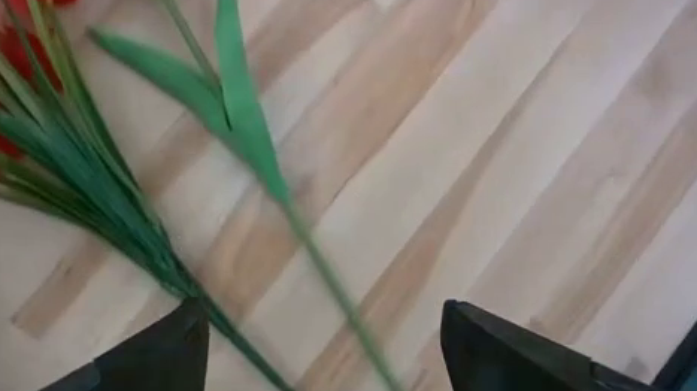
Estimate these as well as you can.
How long is a straight line from the fingertips to the thin green stem @ [297, 223]? Tell me briefly.
0.140 metres.

